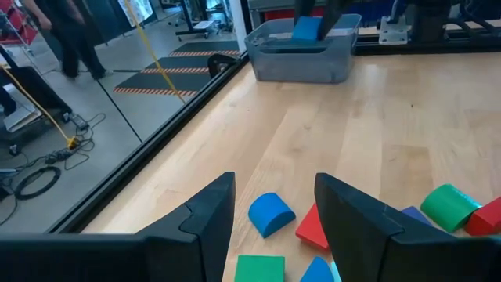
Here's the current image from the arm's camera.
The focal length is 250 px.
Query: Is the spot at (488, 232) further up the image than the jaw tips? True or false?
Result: False.
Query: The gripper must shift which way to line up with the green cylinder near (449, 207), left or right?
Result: Right.
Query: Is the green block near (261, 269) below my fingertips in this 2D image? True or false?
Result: True.
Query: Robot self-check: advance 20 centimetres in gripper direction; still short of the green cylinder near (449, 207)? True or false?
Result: False.
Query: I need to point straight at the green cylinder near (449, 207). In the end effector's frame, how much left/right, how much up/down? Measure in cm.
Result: Right 15.6 centimetres / down 6.8 centimetres.
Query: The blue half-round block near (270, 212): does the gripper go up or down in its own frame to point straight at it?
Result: Down.
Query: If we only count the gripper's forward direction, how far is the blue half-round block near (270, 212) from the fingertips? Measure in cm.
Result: Approx. 10.5 centimetres.
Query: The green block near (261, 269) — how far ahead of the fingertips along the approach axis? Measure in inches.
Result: Approx. 2.2 inches.
